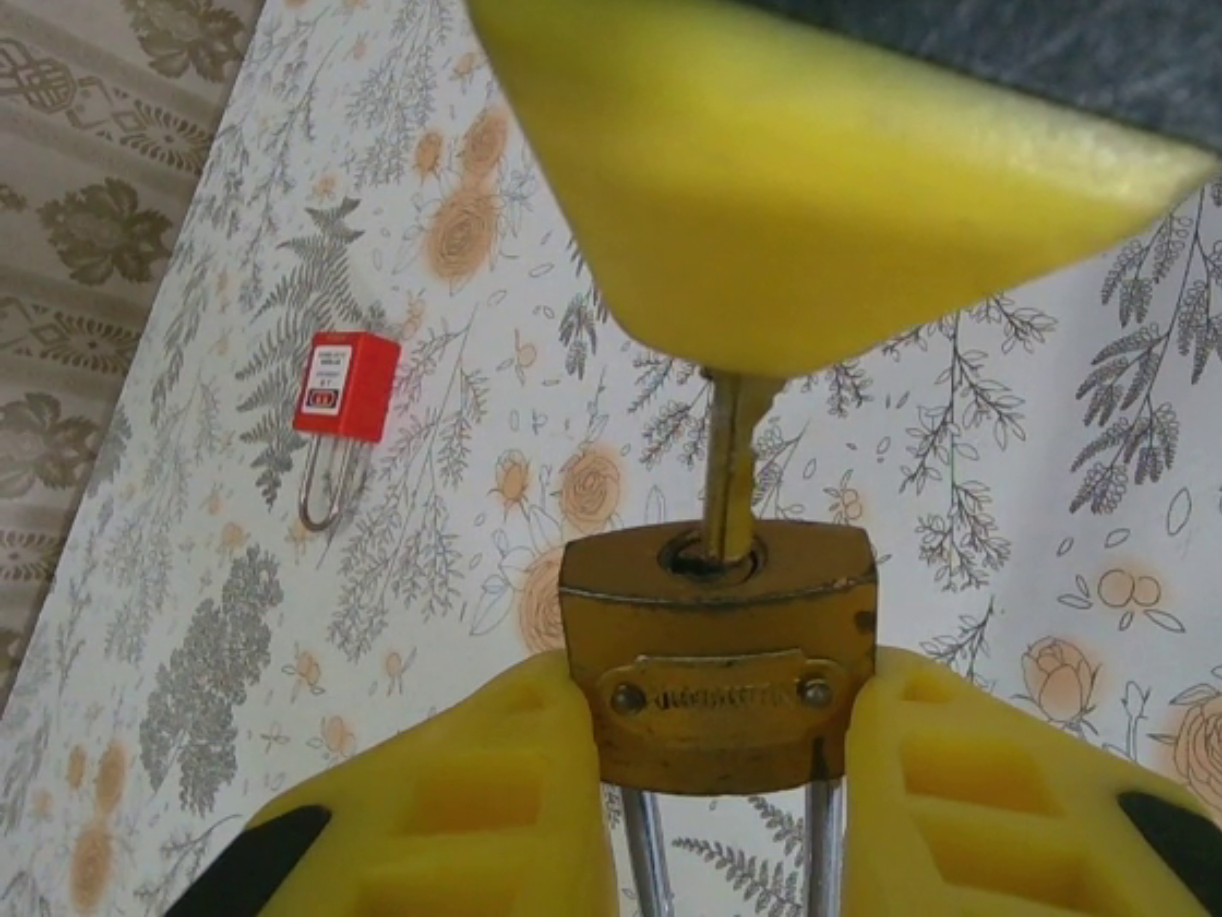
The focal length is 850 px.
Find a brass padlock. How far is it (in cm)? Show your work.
Pixel: (721, 675)
Edges: (570, 657), (873, 657)
Size in pixels = 873 - 570 = 303 px
True size: about 2.9 cm
Distance = focal length * true size / size in pixels = 850 * 2.9 / 303 = 8.1 cm
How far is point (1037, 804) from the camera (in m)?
0.068
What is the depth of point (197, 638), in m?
0.413
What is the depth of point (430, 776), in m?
0.071
